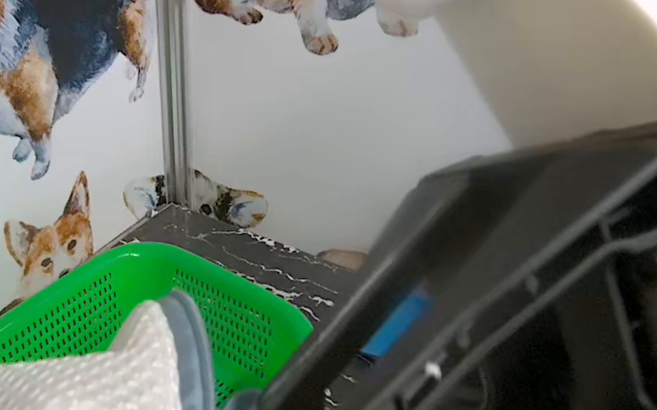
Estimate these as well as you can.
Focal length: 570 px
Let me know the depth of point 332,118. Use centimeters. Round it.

~79 centimeters

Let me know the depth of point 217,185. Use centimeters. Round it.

~90 centimeters

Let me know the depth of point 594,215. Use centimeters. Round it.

~12 centimeters

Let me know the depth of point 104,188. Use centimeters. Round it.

~77 centimeters

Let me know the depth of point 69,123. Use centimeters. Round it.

~68 centimeters

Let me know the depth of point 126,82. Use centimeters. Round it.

~76 centimeters

